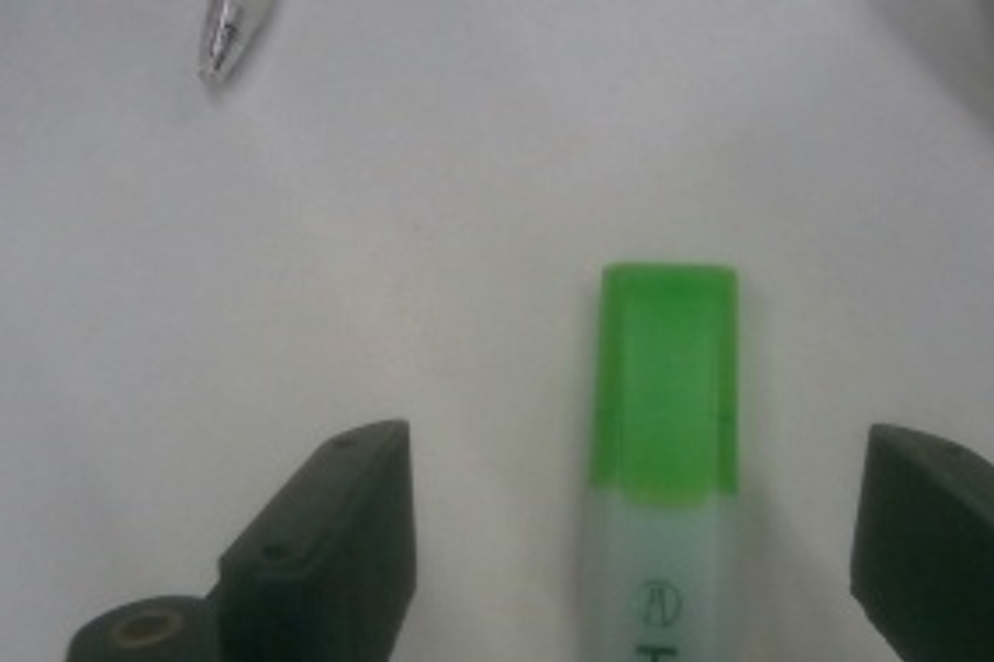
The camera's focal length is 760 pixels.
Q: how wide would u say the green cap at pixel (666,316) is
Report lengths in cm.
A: 2.2
